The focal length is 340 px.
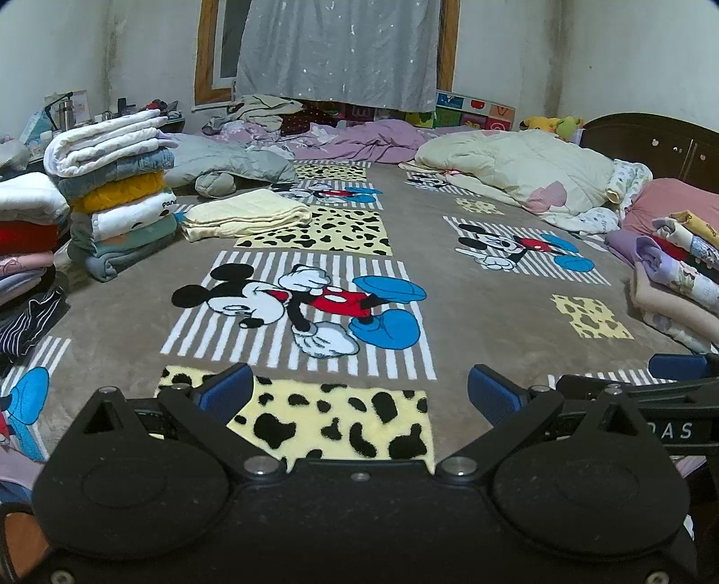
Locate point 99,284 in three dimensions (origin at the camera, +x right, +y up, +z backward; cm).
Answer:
(-44.8, 0.9, -44.4)

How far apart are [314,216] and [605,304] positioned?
2.172ft

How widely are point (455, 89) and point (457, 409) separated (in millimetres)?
1909

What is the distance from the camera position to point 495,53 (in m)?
1.526

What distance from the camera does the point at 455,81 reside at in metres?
1.628

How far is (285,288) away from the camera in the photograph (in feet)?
1.598

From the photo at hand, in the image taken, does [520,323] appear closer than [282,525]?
No

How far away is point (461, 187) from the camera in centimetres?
114.8

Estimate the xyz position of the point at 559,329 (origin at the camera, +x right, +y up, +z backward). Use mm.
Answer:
(309, -63, -452)

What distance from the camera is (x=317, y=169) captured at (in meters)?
1.224

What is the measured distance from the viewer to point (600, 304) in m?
0.525

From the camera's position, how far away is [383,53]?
148.2 centimetres

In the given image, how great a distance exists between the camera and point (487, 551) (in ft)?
0.126

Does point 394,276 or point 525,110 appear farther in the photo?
point 525,110

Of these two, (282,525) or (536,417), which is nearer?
(282,525)

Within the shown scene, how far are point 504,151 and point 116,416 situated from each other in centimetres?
128.7

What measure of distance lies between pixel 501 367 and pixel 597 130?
5.294 ft
